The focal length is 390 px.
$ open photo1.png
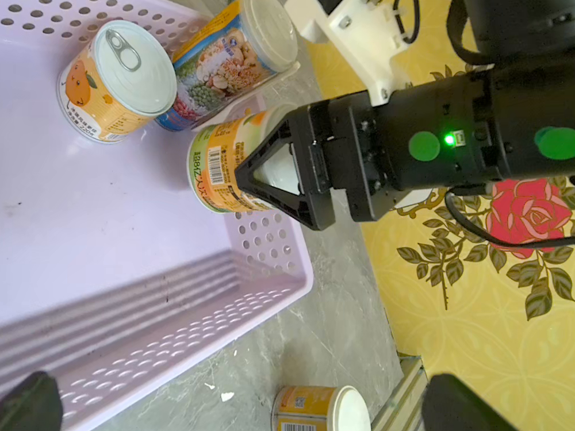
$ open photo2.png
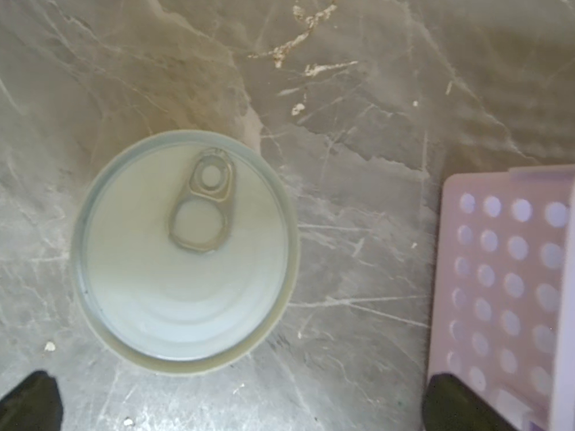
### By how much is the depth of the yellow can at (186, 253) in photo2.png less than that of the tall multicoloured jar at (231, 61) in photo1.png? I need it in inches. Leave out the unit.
7

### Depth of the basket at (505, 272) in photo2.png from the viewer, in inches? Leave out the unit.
6

